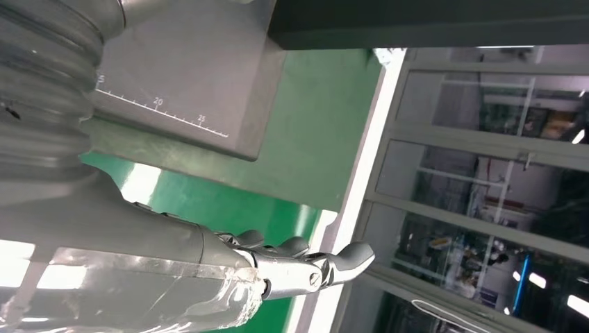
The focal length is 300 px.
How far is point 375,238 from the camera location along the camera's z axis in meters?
1.907

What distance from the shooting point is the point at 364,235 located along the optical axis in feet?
5.980
